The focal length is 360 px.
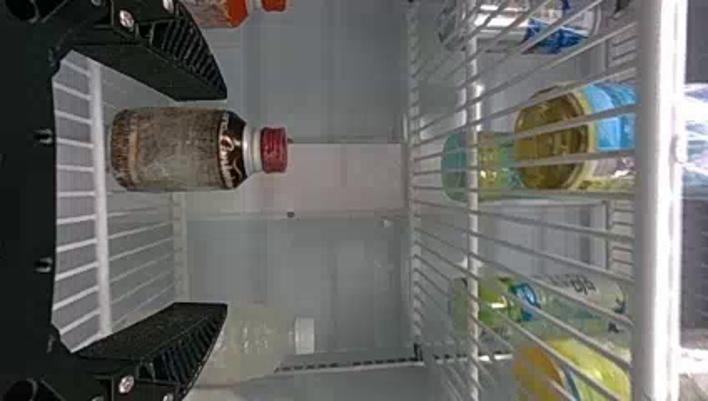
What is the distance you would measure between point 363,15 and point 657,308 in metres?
0.427

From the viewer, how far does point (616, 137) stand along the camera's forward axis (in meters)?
0.176

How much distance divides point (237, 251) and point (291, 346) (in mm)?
185

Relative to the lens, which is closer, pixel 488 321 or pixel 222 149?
pixel 222 149

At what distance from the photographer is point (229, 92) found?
44.2 centimetres

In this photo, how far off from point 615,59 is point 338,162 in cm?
39.1

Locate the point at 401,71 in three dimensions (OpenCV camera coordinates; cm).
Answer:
(5.3, -16.2, 45.9)

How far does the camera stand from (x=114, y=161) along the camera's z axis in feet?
0.862

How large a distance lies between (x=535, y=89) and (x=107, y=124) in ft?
1.604

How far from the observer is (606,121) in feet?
0.573

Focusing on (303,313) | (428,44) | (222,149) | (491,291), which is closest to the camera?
(222,149)

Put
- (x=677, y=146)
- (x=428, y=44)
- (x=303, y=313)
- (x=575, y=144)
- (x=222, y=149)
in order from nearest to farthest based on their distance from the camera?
1. (x=677, y=146)
2. (x=575, y=144)
3. (x=222, y=149)
4. (x=428, y=44)
5. (x=303, y=313)

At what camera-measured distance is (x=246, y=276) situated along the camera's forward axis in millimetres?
454

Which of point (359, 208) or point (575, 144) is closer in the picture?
point (575, 144)

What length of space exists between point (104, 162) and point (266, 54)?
247 millimetres

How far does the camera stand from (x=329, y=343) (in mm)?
469

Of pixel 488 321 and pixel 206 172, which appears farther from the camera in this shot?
pixel 488 321

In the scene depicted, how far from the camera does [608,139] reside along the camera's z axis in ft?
0.574

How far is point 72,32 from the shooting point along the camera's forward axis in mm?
89

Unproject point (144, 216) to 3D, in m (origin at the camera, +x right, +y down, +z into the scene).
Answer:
(-0.219, 0.018, 0.367)

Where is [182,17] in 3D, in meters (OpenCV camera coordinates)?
(-0.071, -0.073, 0.145)

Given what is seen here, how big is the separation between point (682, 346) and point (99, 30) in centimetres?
31.9

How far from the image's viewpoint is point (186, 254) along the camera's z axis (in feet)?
1.427
